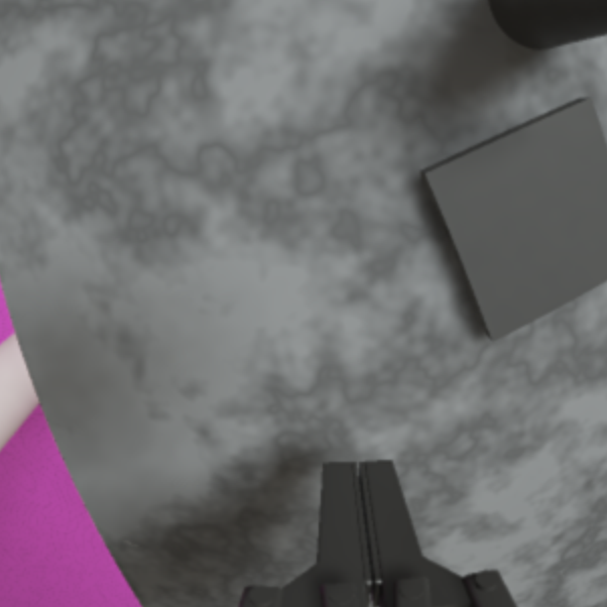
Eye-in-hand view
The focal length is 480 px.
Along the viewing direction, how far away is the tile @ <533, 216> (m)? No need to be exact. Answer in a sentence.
Measured from the camera, the tile @ <533, 216> is 0.12 m away.
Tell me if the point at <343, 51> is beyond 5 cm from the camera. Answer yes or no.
yes
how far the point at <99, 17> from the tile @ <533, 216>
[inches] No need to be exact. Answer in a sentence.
Taking depth into account, the point at <99, 17> and the tile @ <533, 216> are 5 in apart.
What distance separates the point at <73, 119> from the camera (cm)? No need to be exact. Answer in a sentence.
From where the picture was taken, the point at <73, 119> is about 12 cm away.
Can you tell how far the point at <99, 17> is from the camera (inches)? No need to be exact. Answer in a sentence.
The point at <99, 17> is at a depth of 4 in.
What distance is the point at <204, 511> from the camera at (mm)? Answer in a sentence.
The camera is separated from the point at <204, 511> by 170 mm.
